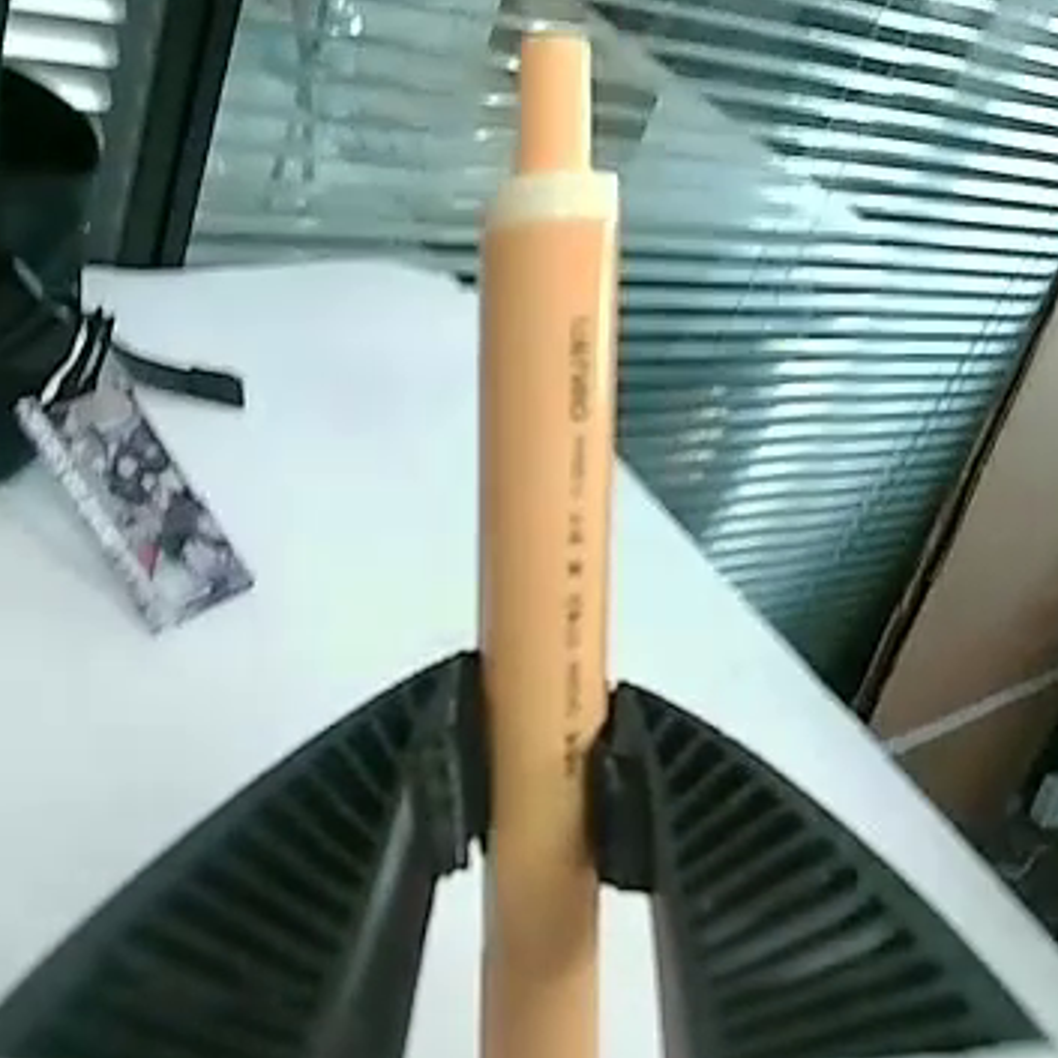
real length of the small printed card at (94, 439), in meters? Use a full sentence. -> At its longest, the small printed card at (94, 439) measures roughly 0.09 m.
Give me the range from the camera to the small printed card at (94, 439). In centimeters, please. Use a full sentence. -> The small printed card at (94, 439) is at a depth of 51 cm.
